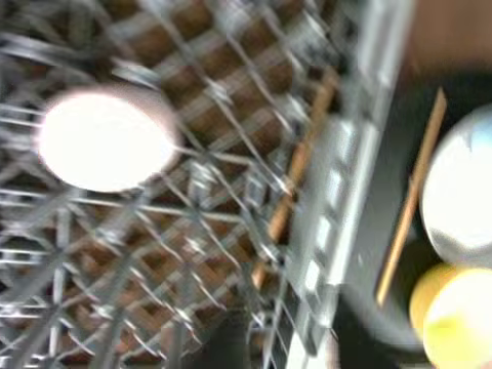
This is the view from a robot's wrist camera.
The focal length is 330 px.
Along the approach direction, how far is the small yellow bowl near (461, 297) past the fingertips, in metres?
Approx. 0.238 metres.
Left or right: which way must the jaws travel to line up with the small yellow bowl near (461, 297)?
Right!
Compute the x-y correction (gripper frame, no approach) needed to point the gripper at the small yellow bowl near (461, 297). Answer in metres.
0.210 metres to the right / 0.235 metres down.
